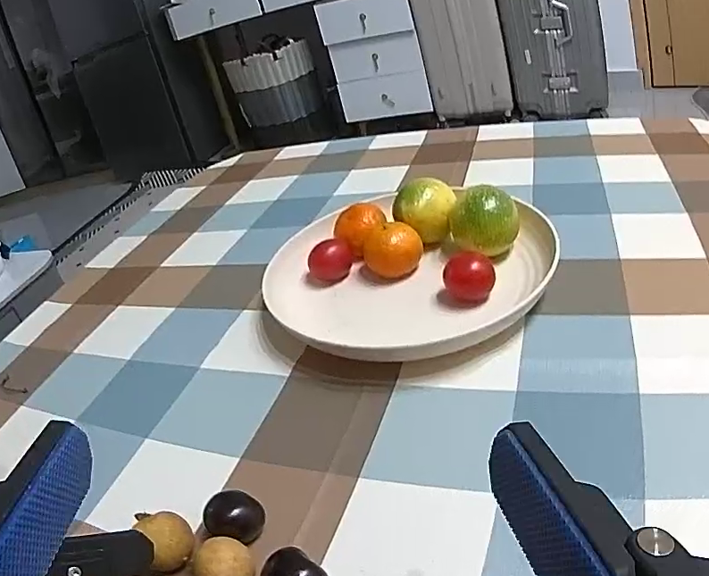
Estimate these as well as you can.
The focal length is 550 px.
> Which sits further from the lens, the spot at pixel [116, 87] or the spot at pixel [650, 169]?
The spot at pixel [116, 87]
> Answer this for the image: the spot at pixel [643, 213] closer to the camera than the spot at pixel [353, 430]? True or false?
False
> Give me the depth of the spot at pixel [651, 418]. I need it in centimetres.
23.4 cm
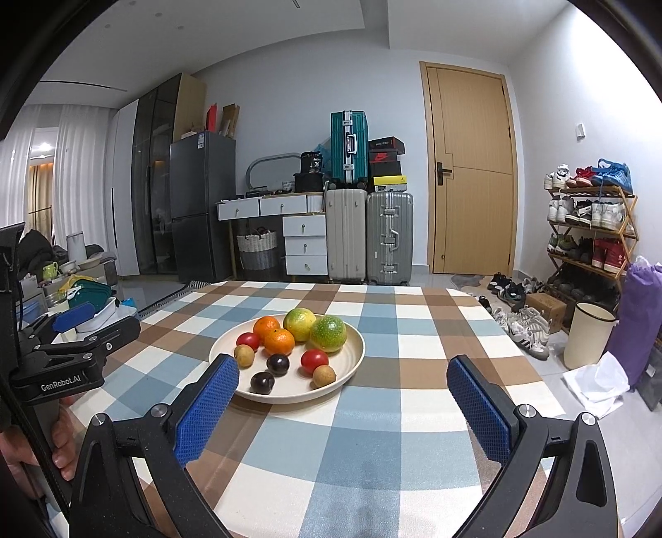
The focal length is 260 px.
> Which sits further from the lens, the spot at pixel [417, 337] or the spot at pixel [485, 269]?
The spot at pixel [485, 269]
> Answer this for the image: the spot at pixel [475, 245] closer to the camera than the spot at pixel [202, 392]? True or false?
False
> Give me the depth of the spot at pixel [282, 171]. I need it in centimetres.
223.5 cm
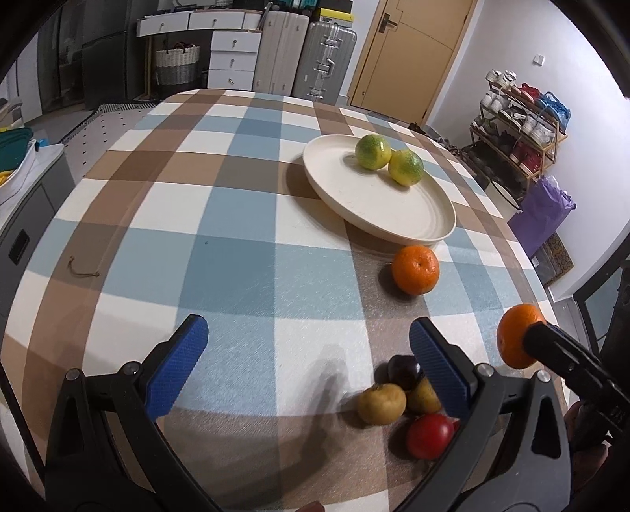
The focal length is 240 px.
> Which sits further from the lens, the spot at pixel [368, 74] or the spot at pixel [171, 208]?
The spot at pixel [368, 74]
> Answer this for the image: the spot at pixel [238, 66] closer to the camera than the spot at pixel [211, 330]? True or false?
False
> Give me the depth of the spot at pixel [158, 229]. I need it in centimetres.
17.9 cm
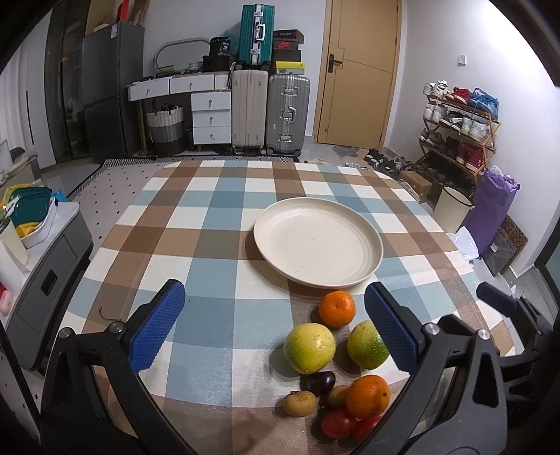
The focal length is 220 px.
> Which sits further from the lens, the spot at pixel [169, 108] or the spot at pixel [323, 85]?
The spot at pixel [323, 85]
> Answer this for the image: the spot at pixel [388, 71] closer to the camera than the spot at pixel [166, 186]? True or false?
False
> Give me the depth of the spot at pixel [250, 58]. I need it in centimetres.
143.0 cm
